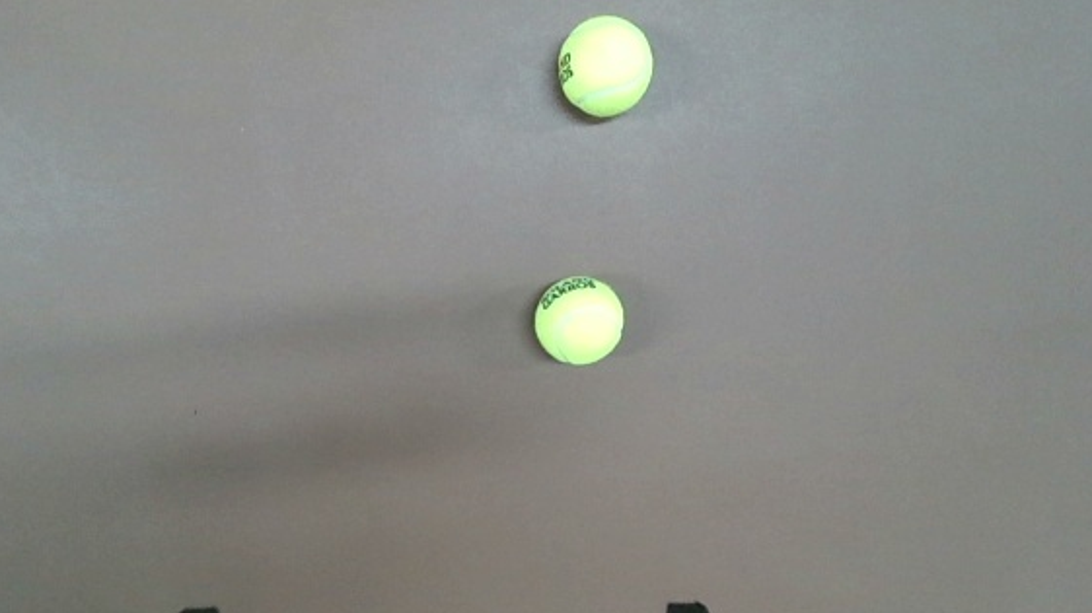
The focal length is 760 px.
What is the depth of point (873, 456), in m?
0.64
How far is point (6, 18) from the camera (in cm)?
56.9
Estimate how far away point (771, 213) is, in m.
0.60
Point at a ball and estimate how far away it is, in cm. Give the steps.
Position in the image: (604, 53)
Endpoints: (605, 16), (605, 117)
Apparent span = 117 - 16 = 101 px
True span ~ 6.8 cm
Distance = focal length * true span / apparent span = 760 * 6.8 / 101 = 51.2 cm
